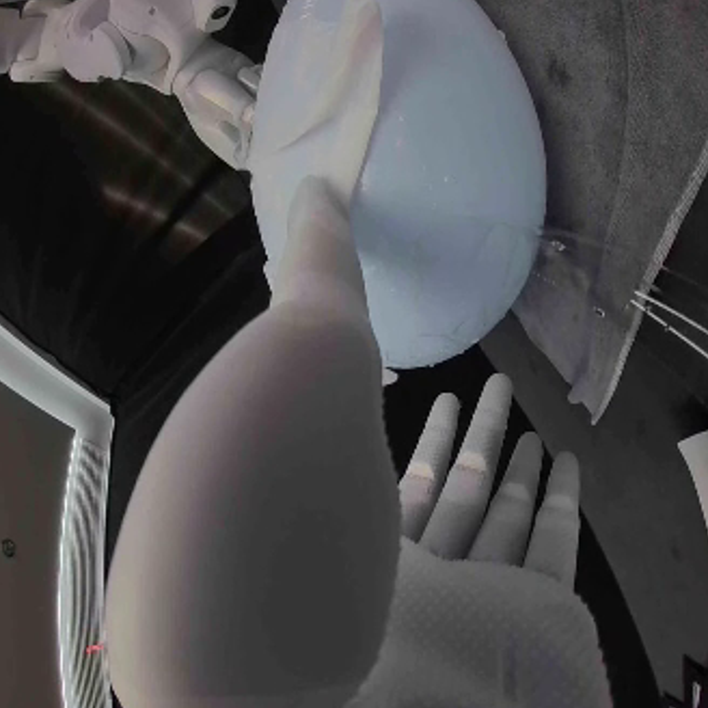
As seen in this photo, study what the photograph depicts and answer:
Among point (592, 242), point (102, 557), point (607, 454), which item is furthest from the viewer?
point (102, 557)

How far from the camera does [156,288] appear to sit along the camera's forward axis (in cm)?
111.9

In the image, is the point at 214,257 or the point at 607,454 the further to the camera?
the point at 214,257

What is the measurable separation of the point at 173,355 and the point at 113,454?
58.1 centimetres

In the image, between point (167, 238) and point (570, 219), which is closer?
point (570, 219)

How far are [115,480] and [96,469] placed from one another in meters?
0.13

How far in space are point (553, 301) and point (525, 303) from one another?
3.8 centimetres

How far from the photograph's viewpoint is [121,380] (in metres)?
1.26

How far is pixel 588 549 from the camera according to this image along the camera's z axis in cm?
22.7

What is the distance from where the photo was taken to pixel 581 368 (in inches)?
7.13

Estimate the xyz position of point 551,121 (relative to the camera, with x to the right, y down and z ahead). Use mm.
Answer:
(108, -106, 124)

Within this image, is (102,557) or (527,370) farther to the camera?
(102,557)

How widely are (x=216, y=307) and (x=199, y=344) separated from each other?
5.66 inches

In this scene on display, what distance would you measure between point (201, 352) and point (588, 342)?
3.986 ft

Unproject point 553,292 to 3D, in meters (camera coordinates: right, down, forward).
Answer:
(0.147, -0.040, 0.188)

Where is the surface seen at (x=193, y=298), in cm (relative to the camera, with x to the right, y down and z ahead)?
(-74.6, -21.9, 125.0)

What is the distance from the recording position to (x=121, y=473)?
1080mm

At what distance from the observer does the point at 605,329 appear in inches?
5.52

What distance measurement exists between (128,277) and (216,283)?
39.6 cm

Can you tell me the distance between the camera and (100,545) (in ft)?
3.06

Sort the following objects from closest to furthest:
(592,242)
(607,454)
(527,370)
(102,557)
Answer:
1. (592,242)
2. (607,454)
3. (527,370)
4. (102,557)

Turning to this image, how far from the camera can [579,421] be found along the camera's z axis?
213mm

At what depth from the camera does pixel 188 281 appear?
1.19m
